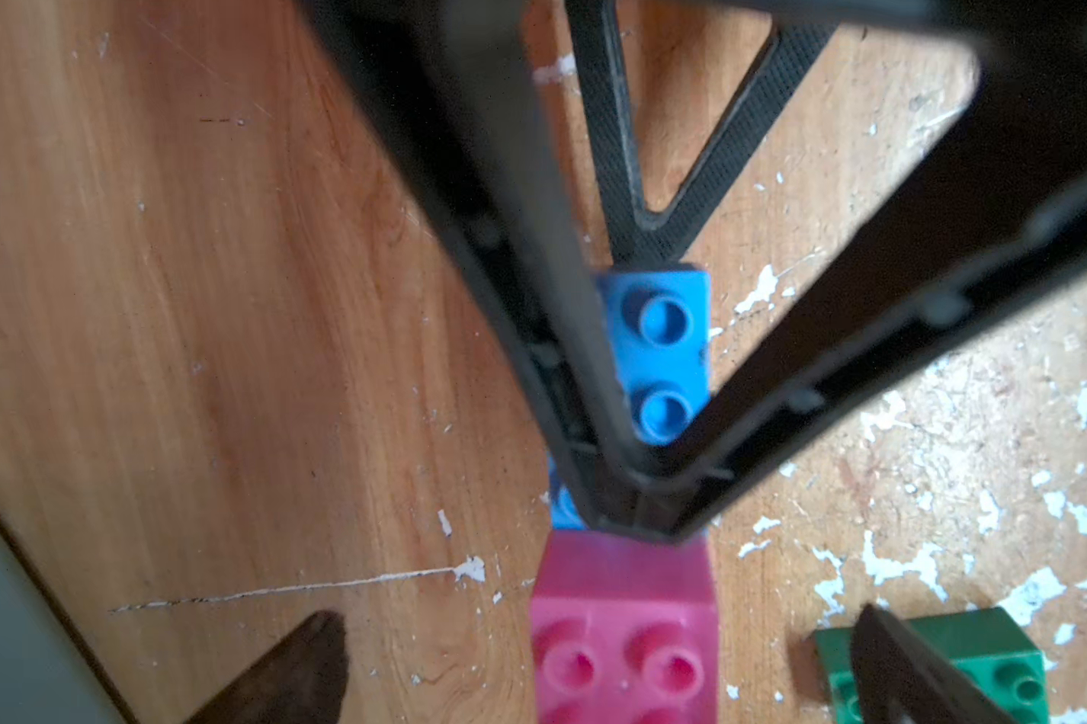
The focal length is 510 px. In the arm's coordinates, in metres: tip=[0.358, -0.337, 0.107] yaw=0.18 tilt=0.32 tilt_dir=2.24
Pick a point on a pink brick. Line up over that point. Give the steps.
Pink brick: at (626, 621)
Spot straight below the gripper: (591, 635)
Gap right in the picture ≈ 0.007 m
Gap up in the picture ≈ 0.009 m
Picture right, in the arm's axes = (cos(yaw), sin(yaw)) = (cos(0.18), sin(0.18)) = (0.984, 0.179)
Picture up, in the arm's axes = (-sin(yaw), cos(yaw)) = (-0.179, 0.984)
Move = gap right × picture right + gap up × picture up = 0.007 × (0.984, 0.179) + 0.009 × (-0.179, 0.984) = (0.005, 0.010) m
New position = tip + move = (0.358, -0.337) + (0.005, 0.010) = (0.363, -0.327) m
Distance to move = √(0.005² + 0.010²) = 0.011 m
Already lined up (within 0.02 m)? 0.011 < 0.02, so yes
